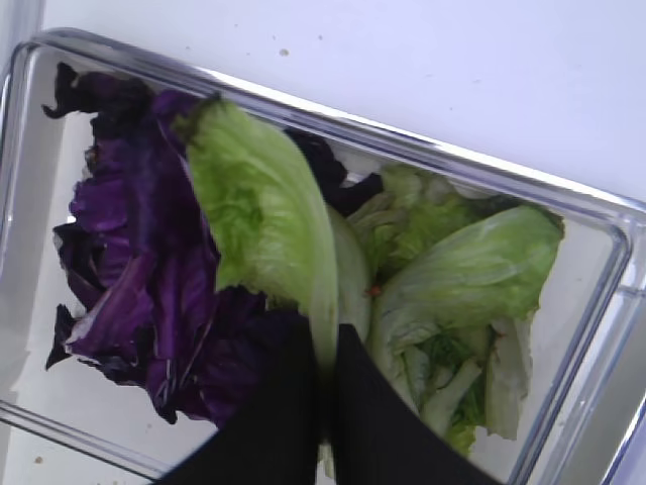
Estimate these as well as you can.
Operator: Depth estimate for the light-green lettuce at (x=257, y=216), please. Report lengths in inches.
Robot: 4.8 inches
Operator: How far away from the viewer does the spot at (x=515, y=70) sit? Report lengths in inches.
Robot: 7.1 inches
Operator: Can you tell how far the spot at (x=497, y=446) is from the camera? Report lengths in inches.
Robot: 8.2 inches
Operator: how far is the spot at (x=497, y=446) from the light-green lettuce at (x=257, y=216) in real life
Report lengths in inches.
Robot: 6.1 inches
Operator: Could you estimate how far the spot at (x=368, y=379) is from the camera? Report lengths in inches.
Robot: 3.5 inches
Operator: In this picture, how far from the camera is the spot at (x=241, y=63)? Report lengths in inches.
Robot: 7.6 inches
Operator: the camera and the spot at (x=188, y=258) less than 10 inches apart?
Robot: Yes
